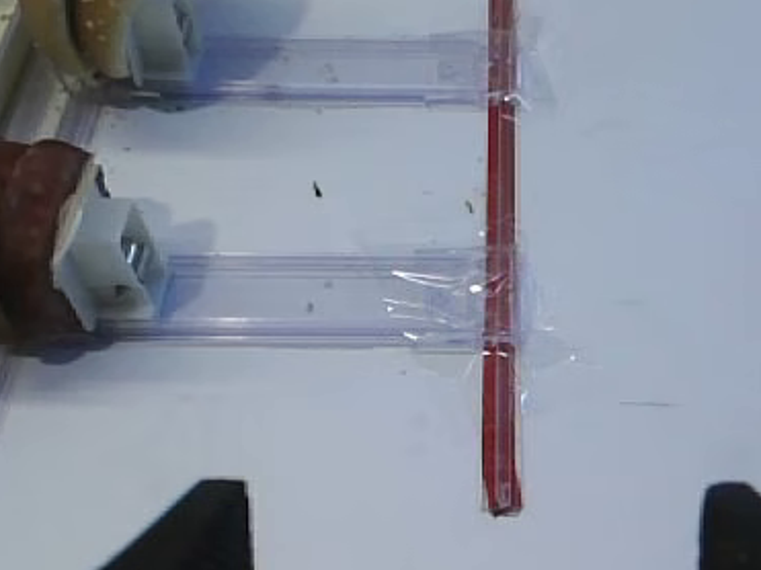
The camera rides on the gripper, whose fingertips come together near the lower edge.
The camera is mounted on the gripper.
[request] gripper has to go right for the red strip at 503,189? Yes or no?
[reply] yes
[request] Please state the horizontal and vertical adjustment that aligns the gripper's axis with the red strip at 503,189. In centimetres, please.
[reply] To line the gripper up with the red strip at 503,189 in its own frame, it should move 1.2 cm to the right and 3.2 cm down.
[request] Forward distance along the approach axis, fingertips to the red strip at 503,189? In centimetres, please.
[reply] Along the tool axis, the red strip at 503,189 sits beyond the tool tip by 26.2 cm.
